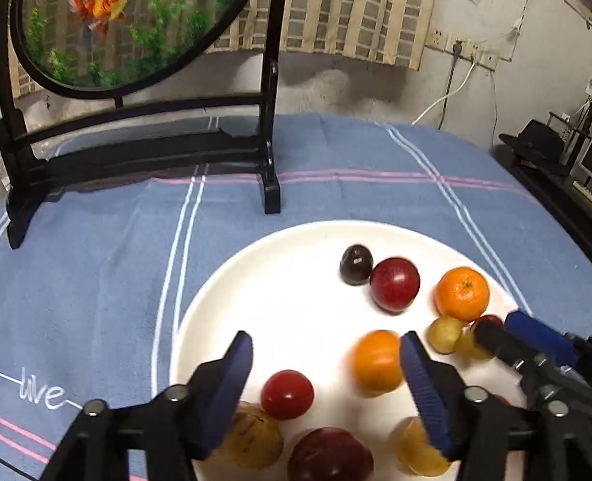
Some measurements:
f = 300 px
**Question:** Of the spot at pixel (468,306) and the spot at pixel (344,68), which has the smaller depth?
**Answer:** The spot at pixel (468,306)

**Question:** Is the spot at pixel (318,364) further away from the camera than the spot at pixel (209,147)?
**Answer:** No

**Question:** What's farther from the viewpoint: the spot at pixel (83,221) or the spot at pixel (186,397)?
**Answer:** The spot at pixel (83,221)

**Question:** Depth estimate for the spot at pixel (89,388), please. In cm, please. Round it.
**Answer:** Roughly 15 cm

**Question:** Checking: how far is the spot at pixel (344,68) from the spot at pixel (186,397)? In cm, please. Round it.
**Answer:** Roughly 101 cm

